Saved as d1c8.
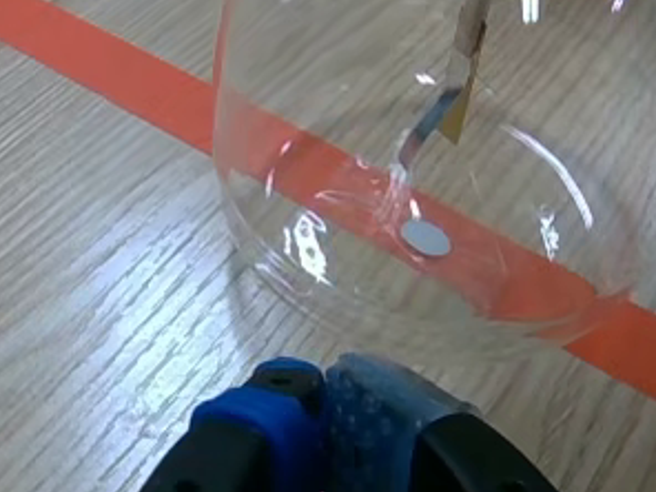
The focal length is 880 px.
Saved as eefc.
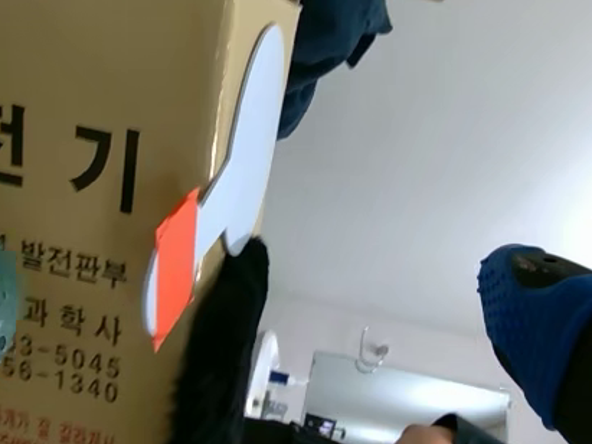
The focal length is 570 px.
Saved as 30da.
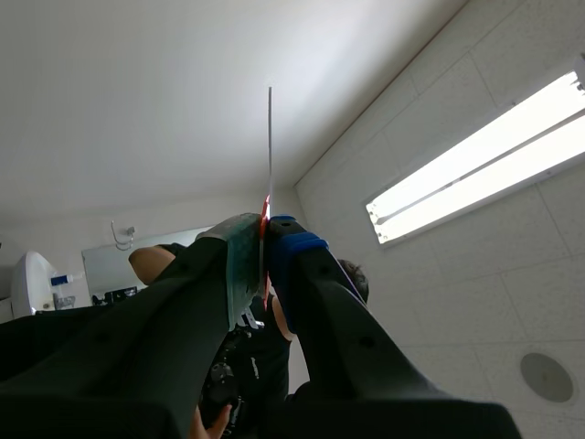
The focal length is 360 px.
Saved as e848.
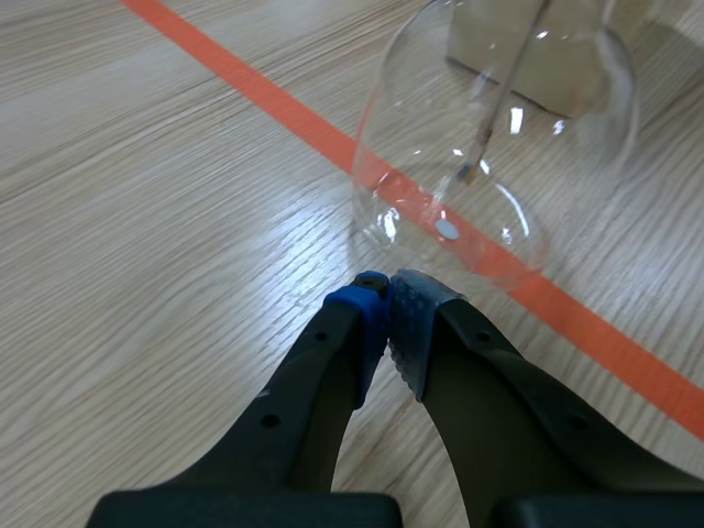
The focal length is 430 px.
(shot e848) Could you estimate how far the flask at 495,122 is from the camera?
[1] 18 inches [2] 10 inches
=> 2
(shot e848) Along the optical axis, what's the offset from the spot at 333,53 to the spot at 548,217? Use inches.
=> -2 inches.
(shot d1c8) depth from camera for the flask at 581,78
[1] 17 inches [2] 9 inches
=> 2
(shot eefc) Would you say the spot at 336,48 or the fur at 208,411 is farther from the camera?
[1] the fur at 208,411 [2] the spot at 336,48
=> 2
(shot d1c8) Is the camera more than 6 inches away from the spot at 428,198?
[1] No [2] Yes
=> 2
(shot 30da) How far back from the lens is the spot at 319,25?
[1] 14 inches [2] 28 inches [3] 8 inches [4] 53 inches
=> 4
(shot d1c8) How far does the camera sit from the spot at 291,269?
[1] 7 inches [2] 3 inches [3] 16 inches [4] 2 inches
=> 1
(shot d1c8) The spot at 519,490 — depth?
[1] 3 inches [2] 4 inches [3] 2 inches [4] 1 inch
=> 2
